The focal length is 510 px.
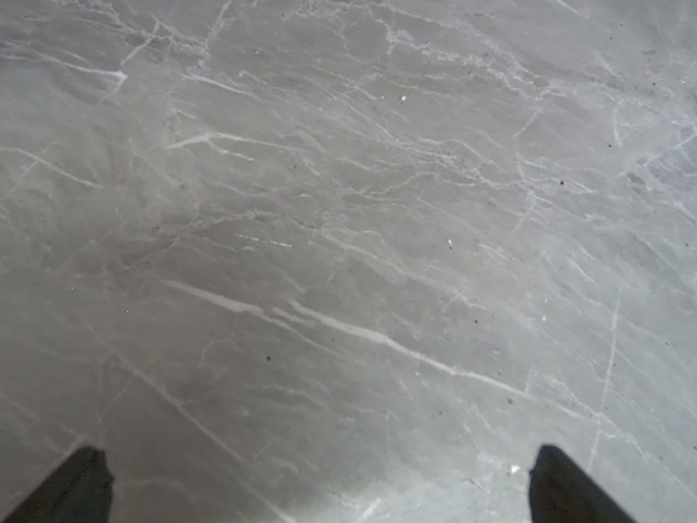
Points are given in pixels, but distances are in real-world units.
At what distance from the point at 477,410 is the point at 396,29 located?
13.1 centimetres

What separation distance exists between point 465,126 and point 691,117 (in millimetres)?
103

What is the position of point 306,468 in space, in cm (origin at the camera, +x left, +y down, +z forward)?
(1.3, 5.7, 16.2)

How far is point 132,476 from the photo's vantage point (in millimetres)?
151

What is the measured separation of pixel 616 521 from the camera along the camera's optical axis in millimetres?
84

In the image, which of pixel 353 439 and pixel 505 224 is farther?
pixel 505 224

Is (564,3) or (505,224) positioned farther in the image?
(564,3)

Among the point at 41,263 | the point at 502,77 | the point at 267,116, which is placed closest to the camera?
the point at 41,263

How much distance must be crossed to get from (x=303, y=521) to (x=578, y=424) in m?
0.10

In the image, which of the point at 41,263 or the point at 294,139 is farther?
the point at 294,139

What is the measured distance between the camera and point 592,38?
209 millimetres

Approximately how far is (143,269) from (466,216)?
0.11 m

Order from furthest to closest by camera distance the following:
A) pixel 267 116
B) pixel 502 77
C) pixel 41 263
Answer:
pixel 502 77 > pixel 267 116 > pixel 41 263

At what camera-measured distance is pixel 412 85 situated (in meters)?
0.19

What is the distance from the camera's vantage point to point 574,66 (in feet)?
0.67

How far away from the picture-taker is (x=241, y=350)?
161mm

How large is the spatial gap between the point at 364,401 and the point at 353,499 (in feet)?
0.09

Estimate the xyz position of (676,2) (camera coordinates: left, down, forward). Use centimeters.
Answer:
(-14.7, -10.9, 22.3)

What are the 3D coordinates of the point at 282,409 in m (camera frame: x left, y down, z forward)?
(0.021, 0.041, 0.162)

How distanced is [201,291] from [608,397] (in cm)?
14.3

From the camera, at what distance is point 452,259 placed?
0.18 m

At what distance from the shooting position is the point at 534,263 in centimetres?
18.9

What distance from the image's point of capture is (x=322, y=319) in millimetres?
169
